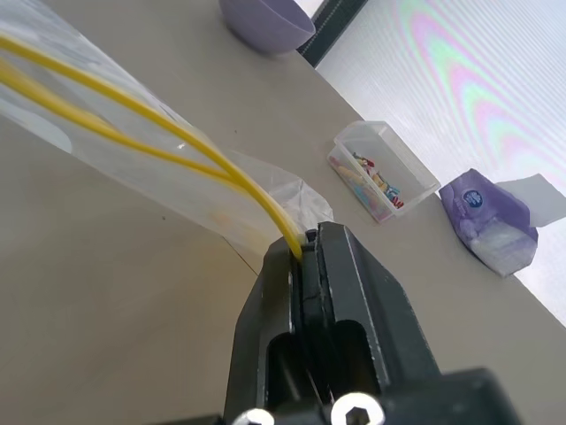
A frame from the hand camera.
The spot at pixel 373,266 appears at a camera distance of 7.2 cm.
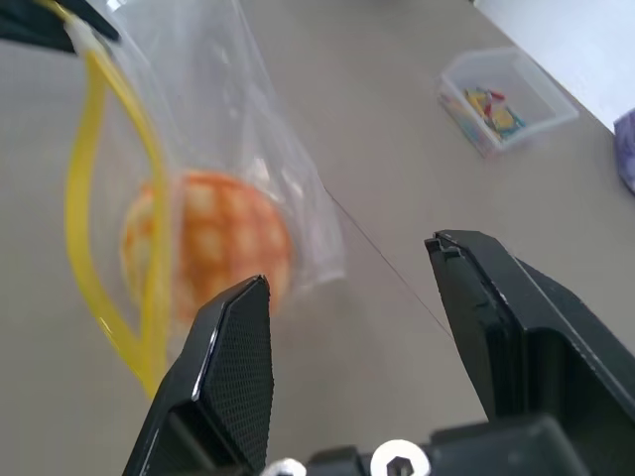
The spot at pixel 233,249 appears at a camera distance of 20.9 cm.
